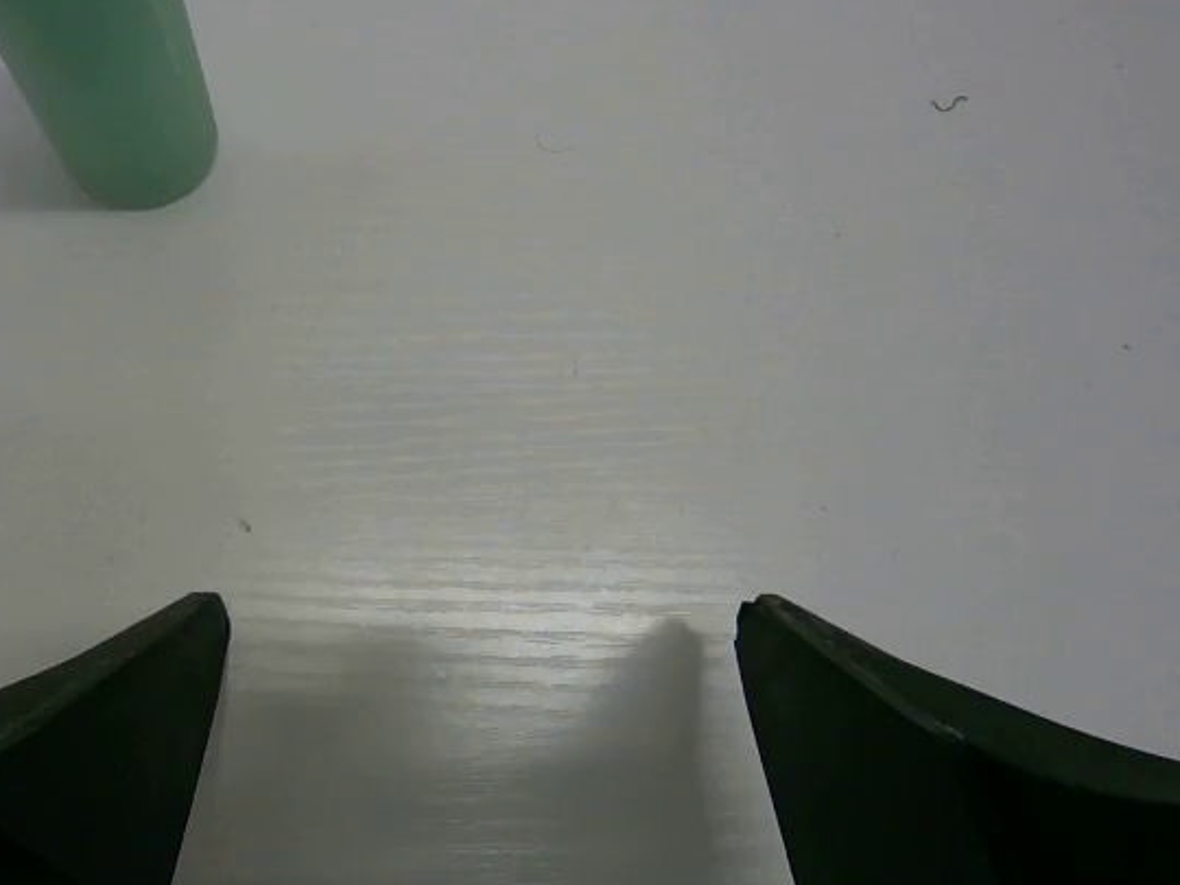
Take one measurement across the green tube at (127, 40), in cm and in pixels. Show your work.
Real span ~ 3.1 cm
Edges: (26, 99), (185, 8)
Apparent span = sqrt((185 - 26)**2 + (99 - 8)**2) = 183 px
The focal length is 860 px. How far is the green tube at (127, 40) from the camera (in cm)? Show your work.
Depth = focal length * real span / apparent span = 860 * 3.1 / 183 = 14.6 cm
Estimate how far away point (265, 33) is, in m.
0.17
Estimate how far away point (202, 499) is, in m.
0.15
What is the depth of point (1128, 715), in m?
0.17
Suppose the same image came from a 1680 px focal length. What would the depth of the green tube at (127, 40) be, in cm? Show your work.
Depth = focal length * real span / apparent span = 1680 * 3.1 / 183 = 28.5 cm
